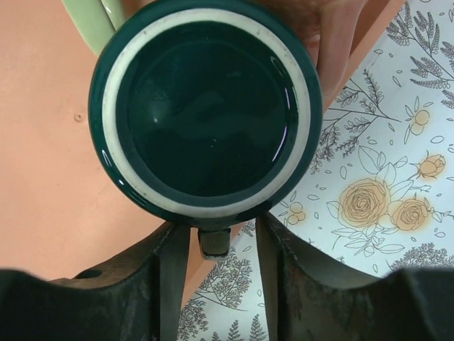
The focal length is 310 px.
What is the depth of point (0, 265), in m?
0.209
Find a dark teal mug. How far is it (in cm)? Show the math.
Position in the image: (204, 94)
Endpoints: (89, 115), (321, 115)
Span in the image = 321 - 89 = 232 px
Actual span ~ 7.8 cm
Depth = focal length * actual span / span in the image = 310 * 7.8 / 232 = 10.4 cm
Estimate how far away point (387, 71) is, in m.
0.205
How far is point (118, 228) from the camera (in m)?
0.207
